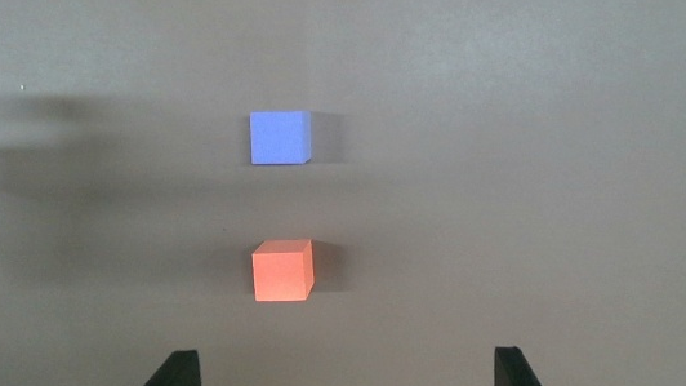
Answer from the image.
The orange block @ (283, 270), relative to the gripper: left side or right side?
a: right
b: left
-> b
To center the gripper on the purple block @ (280, 137), go left or right?
a: right
b: left
-> b
What's the camera depth reading for the purple block @ (280, 137)?
a: 569 millimeters
b: 121 millimeters
c: 262 millimeters
-> a
